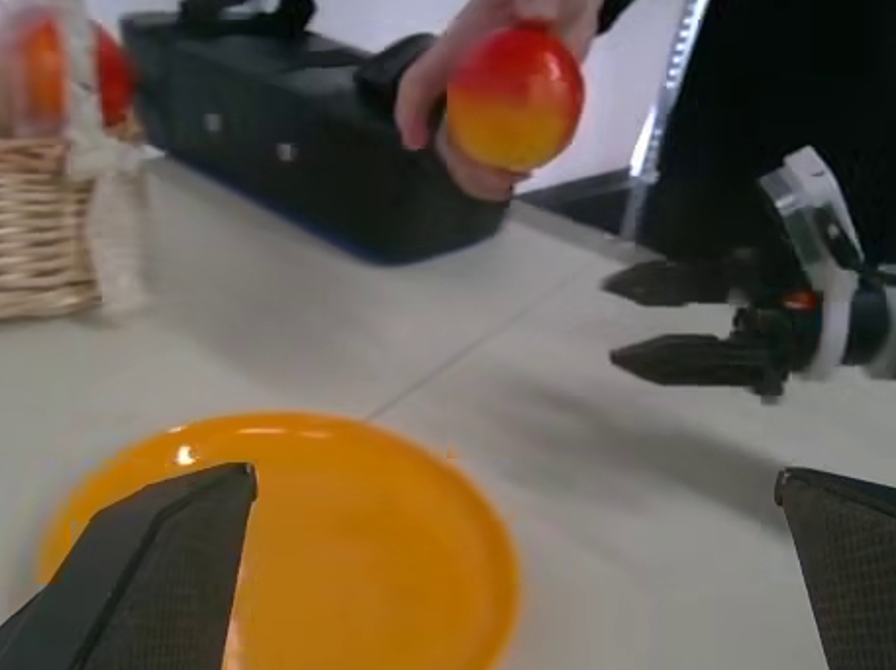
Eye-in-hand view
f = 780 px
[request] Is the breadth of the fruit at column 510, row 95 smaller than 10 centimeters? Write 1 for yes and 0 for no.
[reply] 1
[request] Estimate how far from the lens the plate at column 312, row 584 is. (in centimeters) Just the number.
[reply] 32.9
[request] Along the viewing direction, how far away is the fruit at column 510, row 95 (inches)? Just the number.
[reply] 14.8
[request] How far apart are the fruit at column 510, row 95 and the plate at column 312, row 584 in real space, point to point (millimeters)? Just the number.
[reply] 251
